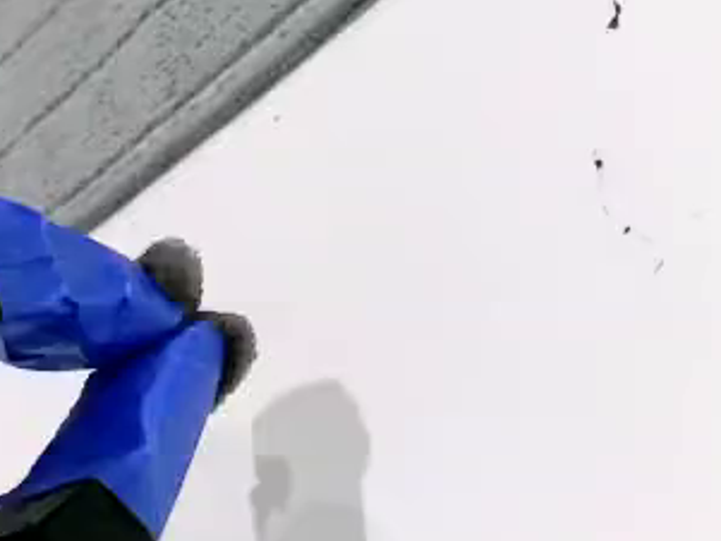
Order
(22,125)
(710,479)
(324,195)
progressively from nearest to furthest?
(710,479) < (324,195) < (22,125)

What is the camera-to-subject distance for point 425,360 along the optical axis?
0.502ft

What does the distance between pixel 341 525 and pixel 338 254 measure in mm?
41

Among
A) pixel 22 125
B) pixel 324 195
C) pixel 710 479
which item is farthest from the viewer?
pixel 22 125

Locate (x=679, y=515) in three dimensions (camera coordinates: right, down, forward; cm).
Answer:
(3.5, 2.7, 12.5)

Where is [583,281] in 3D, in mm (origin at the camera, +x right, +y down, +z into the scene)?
(28, 1, 140)

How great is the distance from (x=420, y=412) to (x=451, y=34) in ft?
0.190

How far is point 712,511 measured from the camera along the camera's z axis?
12.2 centimetres

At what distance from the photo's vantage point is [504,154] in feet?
0.503

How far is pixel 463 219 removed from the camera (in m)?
0.155

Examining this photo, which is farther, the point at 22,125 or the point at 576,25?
the point at 22,125

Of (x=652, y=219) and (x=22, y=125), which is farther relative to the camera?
(x=22, y=125)

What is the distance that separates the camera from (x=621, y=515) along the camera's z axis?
0.129m

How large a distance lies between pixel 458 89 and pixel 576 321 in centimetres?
4.2

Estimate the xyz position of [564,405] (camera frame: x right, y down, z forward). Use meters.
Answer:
(0.025, 0.017, 0.137)

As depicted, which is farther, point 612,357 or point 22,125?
point 22,125

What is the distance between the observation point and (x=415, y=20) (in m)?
0.172

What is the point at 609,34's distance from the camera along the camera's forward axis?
0.482ft

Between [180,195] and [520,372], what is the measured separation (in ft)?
0.274

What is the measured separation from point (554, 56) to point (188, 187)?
7.7 centimetres

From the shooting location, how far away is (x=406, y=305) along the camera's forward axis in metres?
0.158

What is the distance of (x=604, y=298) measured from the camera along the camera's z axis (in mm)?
137
